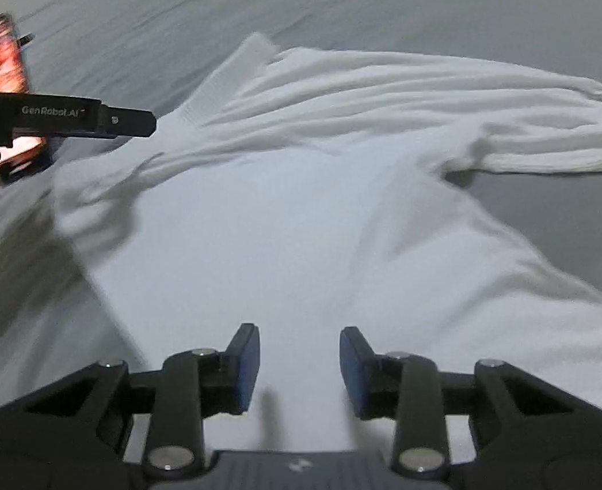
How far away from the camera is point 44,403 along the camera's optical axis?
0.221ft

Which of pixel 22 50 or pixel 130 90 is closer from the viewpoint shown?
pixel 130 90

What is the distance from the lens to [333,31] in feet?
1.30

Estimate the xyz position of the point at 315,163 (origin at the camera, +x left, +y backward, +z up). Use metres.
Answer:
(-0.009, -0.273, 0.052)

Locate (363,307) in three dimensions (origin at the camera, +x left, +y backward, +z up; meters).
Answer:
(-0.031, -0.209, -0.031)

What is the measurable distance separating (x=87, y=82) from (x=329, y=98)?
0.32 metres

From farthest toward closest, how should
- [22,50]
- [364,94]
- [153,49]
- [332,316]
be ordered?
[22,50]
[153,49]
[364,94]
[332,316]

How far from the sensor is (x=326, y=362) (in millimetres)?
195

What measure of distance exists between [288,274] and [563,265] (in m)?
0.15

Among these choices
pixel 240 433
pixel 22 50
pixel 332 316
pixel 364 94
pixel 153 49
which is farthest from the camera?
pixel 22 50

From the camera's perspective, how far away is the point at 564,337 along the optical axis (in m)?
0.17

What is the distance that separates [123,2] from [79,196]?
21.49 inches

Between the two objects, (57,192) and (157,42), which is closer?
(57,192)

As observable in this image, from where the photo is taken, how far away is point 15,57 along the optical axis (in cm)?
31.3

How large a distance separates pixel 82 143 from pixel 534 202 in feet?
1.25

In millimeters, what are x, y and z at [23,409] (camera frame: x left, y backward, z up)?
(51, -63, -31)

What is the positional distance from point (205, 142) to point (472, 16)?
0.31 metres

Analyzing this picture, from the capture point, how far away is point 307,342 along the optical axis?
20.4 cm

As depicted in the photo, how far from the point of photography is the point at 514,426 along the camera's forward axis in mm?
61

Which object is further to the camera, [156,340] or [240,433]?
[156,340]

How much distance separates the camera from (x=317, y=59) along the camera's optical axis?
0.35 meters

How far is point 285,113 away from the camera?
0.31m

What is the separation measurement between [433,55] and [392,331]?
26.1 centimetres
